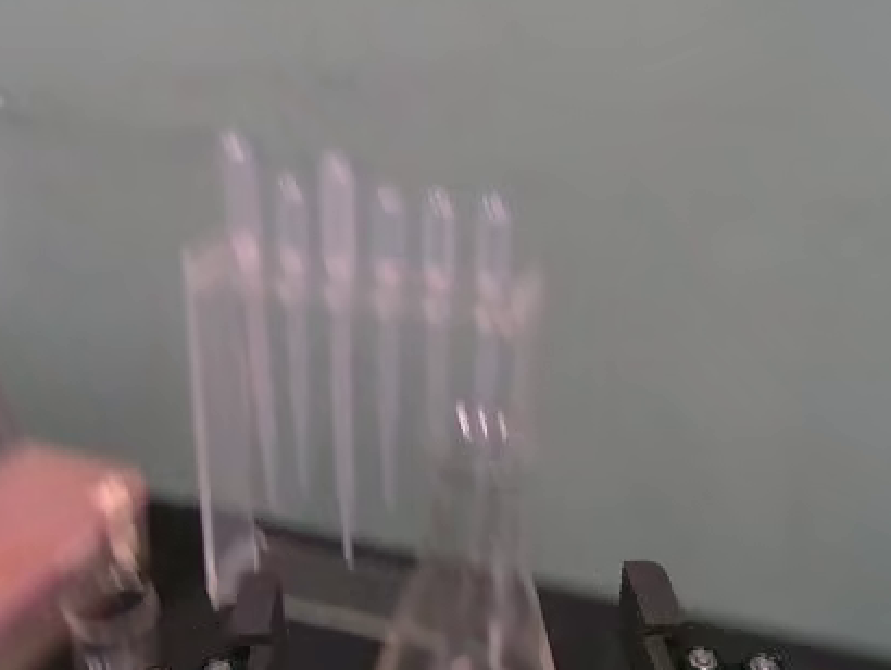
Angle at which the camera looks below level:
25 degrees
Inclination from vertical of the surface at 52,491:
90 degrees
